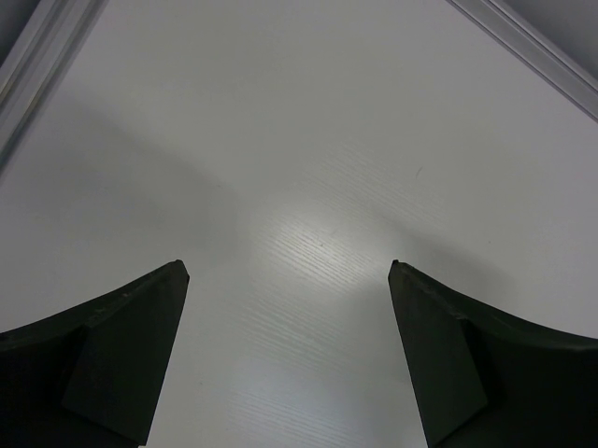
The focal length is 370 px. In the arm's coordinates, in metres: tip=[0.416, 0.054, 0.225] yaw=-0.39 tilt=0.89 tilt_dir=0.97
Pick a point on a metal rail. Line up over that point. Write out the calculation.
Metal rail: at (523, 42)
Going straight down, the gripper lands at: (239, 242)
Offset right in the picture ≈ 0.323 m
Offset up in the picture ≈ 0.224 m
Picture right, in the arm's axes = (cos(yaw), sin(yaw)) = (cos(-0.39), sin(-0.39)) = (0.925, -0.380)
Picture up, in the arm's axes = (-sin(yaw), cos(yaw)) = (0.380, 0.925)
Move = offset right × picture right + offset up × picture up = 0.323 × (0.925, -0.380) + 0.224 × (0.380, 0.925) = (0.384, 0.084) m
New position = tip + move = (0.416, 0.054) + (0.384, 0.084) = (0.800, 0.138) m
Distance to move = √(0.384² + 0.084²) = 0.393 m
Lined up to begin with (within 0.02 m)? 0.393 ≥ 0.02, so no
